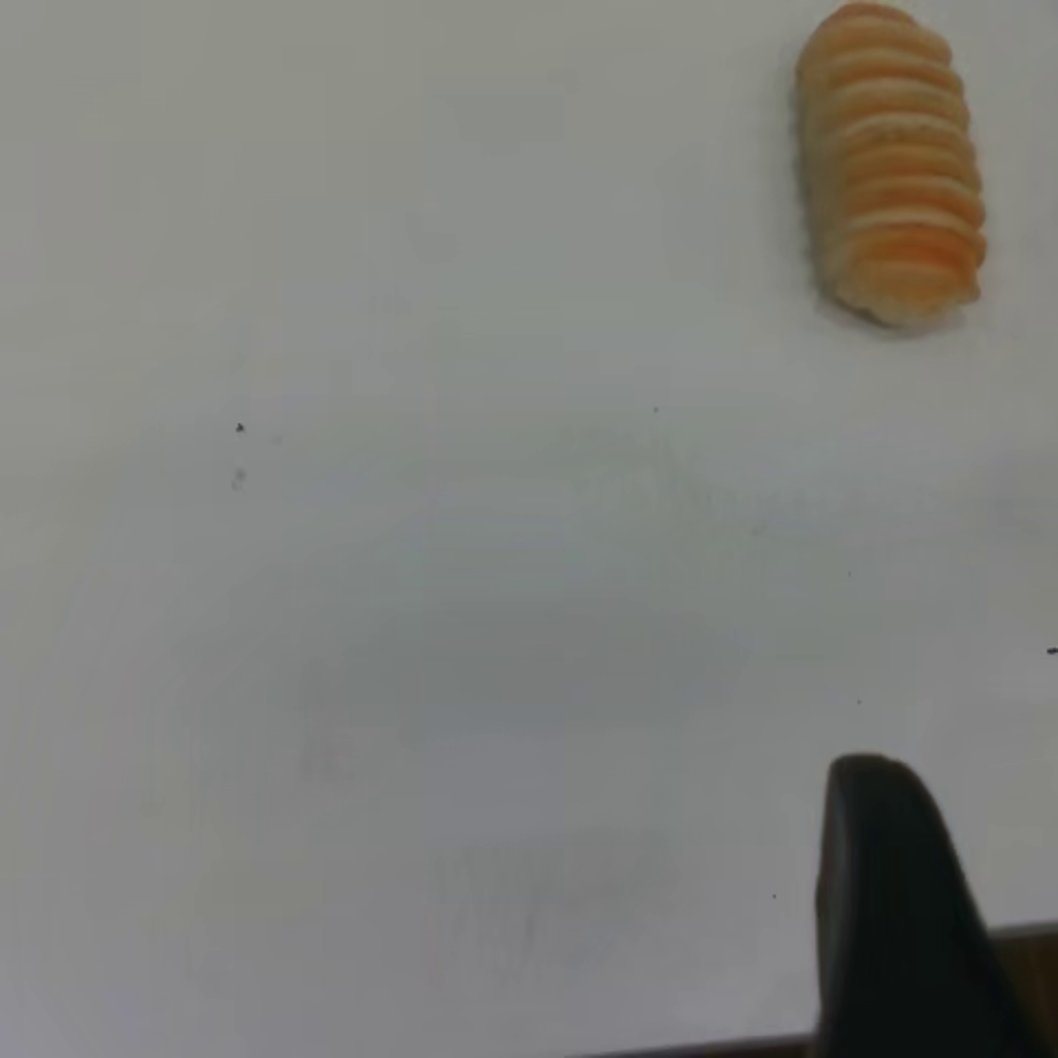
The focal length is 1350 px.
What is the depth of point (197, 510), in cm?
48.2
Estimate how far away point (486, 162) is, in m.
0.558
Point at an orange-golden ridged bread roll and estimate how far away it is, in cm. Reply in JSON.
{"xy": [889, 155], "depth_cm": 50.4}
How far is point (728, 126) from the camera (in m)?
0.568
